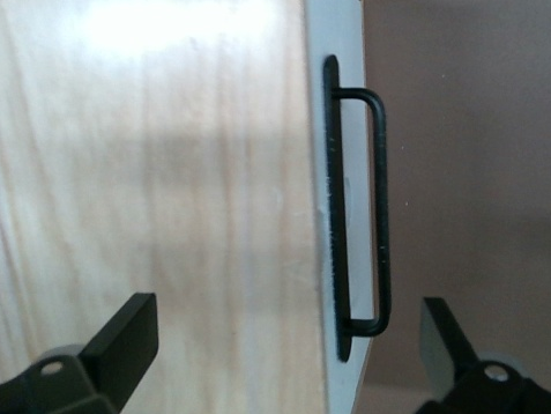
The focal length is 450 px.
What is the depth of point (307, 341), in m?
0.26
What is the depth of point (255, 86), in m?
0.24
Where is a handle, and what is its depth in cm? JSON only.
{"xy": [351, 327], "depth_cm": 29.0}
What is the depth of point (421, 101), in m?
0.42
